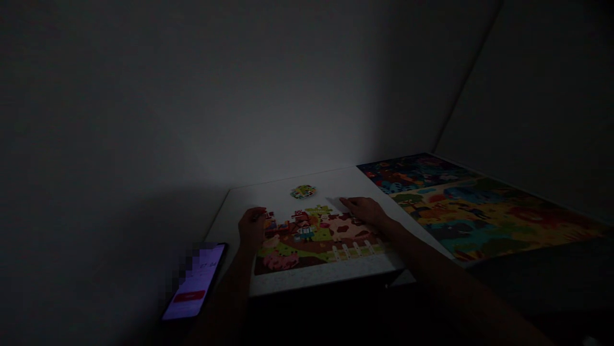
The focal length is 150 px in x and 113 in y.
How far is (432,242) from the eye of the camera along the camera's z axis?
1.053 ft

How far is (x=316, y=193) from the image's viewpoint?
0.527m

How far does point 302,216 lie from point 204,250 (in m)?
0.273

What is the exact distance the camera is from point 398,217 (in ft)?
1.280

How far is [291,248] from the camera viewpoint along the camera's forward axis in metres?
0.363

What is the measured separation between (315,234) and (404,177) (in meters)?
0.404

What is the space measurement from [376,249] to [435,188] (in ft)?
1.079

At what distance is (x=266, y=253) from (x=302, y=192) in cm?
24.7

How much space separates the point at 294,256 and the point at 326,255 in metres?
0.074

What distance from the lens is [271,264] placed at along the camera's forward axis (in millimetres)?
336

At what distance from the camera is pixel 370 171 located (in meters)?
0.601

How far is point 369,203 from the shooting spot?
1.263 ft

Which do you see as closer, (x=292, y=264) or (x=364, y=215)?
(x=292, y=264)

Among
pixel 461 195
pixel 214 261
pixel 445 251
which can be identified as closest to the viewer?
pixel 445 251

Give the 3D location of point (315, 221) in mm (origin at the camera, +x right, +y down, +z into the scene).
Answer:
(31, 179, 421)

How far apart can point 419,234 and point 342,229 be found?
17.0 centimetres

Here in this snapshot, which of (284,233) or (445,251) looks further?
(284,233)

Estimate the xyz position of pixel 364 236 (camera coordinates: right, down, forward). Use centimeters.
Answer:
(14.2, 19.9, 35.6)

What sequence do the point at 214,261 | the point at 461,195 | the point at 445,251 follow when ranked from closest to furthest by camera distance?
the point at 445,251, the point at 214,261, the point at 461,195

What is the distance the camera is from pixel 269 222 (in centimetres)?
41.5

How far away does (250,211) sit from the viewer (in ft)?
1.284

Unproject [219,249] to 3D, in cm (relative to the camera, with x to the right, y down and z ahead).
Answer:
(-21.4, 25.6, 37.7)

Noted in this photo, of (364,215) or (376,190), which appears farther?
(376,190)
